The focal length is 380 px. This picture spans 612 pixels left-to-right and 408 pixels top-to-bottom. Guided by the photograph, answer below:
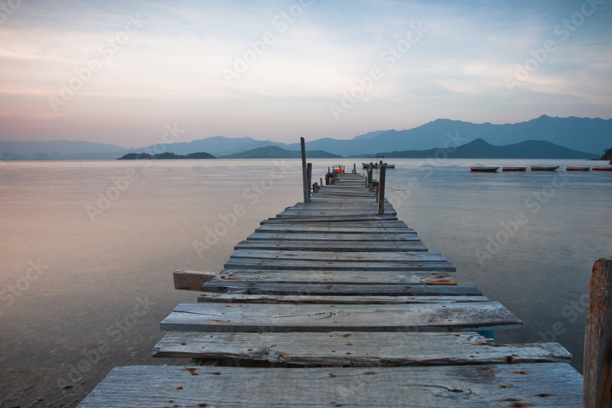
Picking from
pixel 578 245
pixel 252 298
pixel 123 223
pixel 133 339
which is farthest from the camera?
pixel 123 223

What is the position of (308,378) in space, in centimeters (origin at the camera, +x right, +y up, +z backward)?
(3, -121, -266)

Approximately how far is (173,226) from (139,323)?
11.2 m

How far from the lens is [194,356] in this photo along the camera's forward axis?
3069mm

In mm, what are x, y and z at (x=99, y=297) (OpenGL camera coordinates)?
(-4395, -2003, -8374)

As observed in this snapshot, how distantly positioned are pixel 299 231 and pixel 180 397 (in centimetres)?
590

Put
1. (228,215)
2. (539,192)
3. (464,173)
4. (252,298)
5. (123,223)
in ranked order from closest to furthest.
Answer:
(252,298)
(123,223)
(228,215)
(539,192)
(464,173)

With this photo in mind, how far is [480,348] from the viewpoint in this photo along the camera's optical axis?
303 centimetres

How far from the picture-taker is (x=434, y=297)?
14.0ft

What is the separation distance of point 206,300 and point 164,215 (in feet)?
59.2

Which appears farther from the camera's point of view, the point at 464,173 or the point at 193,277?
the point at 464,173

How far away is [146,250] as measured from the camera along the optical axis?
507 inches

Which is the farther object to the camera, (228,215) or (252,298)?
(228,215)

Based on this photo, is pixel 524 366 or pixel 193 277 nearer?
pixel 524 366

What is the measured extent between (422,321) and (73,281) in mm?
9026

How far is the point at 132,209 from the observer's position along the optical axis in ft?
76.6

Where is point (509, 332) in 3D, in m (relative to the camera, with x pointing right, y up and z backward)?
(3.76, -2.37, -6.93)

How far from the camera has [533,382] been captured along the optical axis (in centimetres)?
253

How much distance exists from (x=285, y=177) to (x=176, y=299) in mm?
52725

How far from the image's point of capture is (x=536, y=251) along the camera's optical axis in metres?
12.2

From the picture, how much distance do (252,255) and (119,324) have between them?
2.83 meters

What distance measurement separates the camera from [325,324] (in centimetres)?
356

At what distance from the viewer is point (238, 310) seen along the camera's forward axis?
3.92m
